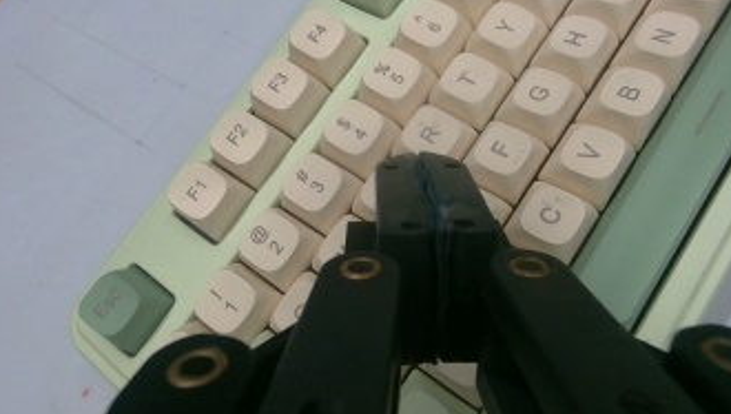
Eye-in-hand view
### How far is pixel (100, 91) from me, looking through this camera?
0.223 metres or so.

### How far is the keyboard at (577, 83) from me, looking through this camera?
0.125 metres or so.

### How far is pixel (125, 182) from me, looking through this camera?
0.198 metres or so.

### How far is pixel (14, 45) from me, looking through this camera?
0.256 metres or so.

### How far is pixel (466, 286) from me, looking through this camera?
0.081 metres or so.

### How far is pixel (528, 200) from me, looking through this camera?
0.116 metres or so.

